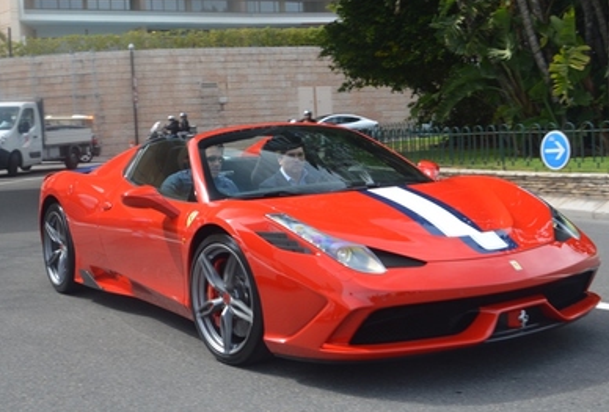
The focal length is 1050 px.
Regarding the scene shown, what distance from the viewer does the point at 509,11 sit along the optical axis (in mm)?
17808

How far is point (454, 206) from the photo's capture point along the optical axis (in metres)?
5.74

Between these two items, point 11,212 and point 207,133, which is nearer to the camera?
point 207,133

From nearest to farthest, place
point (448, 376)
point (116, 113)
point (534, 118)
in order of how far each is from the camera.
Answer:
point (448, 376) → point (534, 118) → point (116, 113)

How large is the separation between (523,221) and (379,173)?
1.20 meters

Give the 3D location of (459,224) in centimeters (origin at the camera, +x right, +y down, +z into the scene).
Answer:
(80, 10, 542)

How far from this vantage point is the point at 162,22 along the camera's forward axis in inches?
2725

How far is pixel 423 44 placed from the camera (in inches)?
906

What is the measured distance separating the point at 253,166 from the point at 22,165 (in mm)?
24681

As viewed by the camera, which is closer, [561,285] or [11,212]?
[561,285]

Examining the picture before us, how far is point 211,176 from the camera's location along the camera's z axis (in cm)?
632

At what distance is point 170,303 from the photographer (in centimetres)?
636

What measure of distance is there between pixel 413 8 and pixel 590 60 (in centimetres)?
592

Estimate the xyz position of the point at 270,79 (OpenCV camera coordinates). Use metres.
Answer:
(-1.60, -6.04, 49.83)

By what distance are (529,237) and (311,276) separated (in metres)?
1.21

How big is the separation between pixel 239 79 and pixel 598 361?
147ft

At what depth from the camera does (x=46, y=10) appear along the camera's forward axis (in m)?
67.8

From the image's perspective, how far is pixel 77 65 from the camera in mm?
49114

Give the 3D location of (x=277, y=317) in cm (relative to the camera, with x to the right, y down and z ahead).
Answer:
(-14, 55, 522)

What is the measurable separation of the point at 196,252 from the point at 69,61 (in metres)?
45.1

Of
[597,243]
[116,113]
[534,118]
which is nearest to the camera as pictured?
[597,243]

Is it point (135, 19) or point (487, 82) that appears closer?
point (487, 82)

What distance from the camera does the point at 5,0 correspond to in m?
67.3
